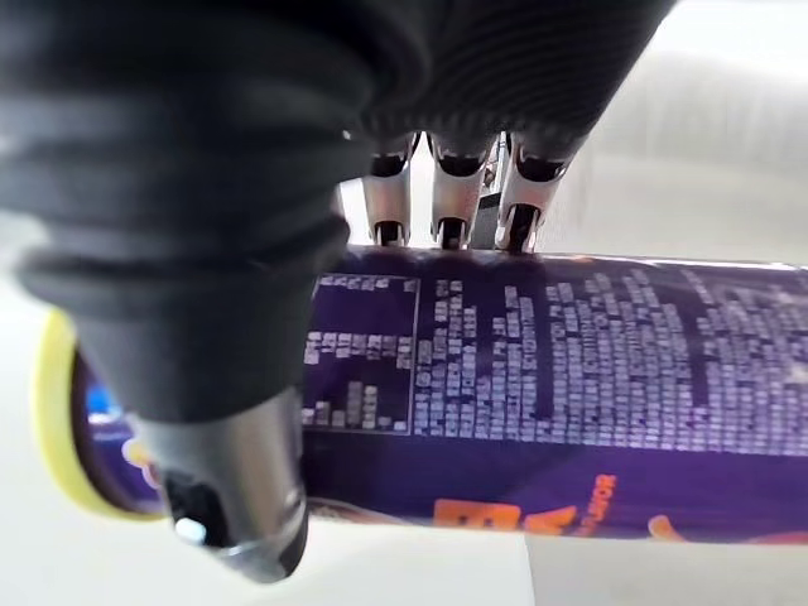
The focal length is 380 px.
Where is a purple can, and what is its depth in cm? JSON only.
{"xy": [576, 397], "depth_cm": 9.3}
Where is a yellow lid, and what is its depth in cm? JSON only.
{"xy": [57, 350], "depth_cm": 9.5}
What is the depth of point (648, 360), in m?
0.095
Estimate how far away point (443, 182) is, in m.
0.124
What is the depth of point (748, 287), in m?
0.106
